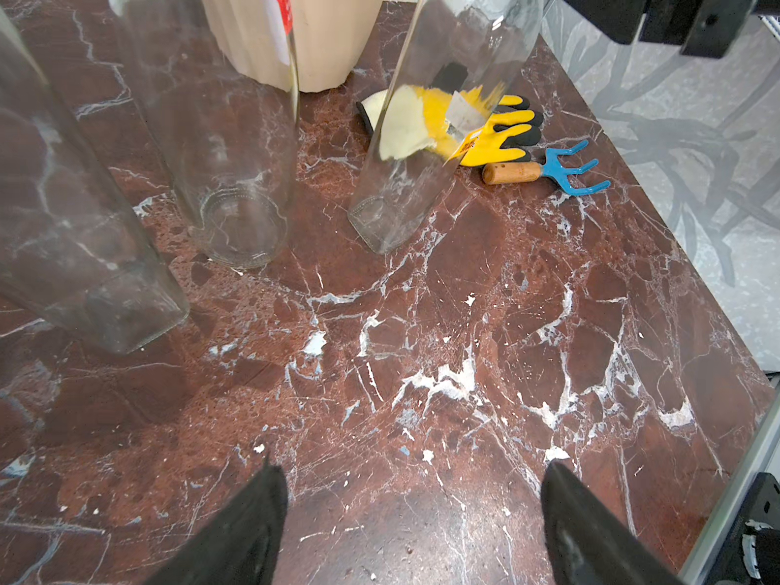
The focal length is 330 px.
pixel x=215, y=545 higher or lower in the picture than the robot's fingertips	lower
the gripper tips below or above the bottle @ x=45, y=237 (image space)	below
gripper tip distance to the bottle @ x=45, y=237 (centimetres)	14.9
